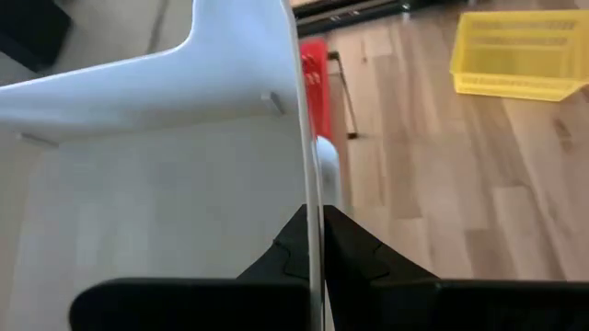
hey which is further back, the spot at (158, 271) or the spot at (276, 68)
the spot at (158, 271)
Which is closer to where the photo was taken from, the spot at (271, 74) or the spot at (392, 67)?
the spot at (271, 74)
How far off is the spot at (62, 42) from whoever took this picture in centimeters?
approximately 270.8 cm
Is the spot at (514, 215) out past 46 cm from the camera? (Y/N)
N
